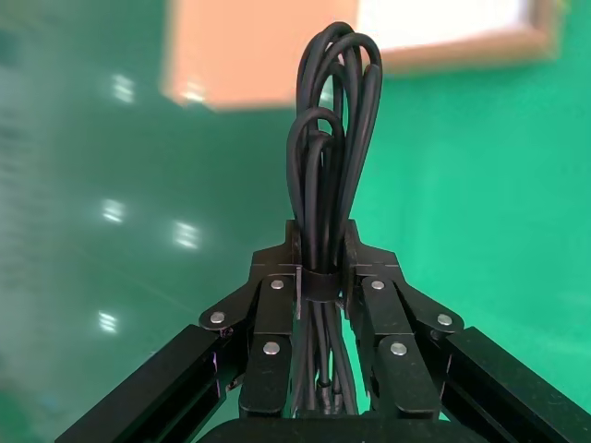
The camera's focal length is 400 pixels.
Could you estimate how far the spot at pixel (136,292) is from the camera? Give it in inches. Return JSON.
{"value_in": 26}

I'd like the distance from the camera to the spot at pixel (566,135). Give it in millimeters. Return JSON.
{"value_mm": 295}

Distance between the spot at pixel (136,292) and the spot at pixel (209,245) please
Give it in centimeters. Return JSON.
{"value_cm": 21}

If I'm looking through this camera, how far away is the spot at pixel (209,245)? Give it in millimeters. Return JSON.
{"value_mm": 544}

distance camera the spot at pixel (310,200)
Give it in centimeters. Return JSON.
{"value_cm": 14}

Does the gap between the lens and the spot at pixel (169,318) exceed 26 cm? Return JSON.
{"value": true}

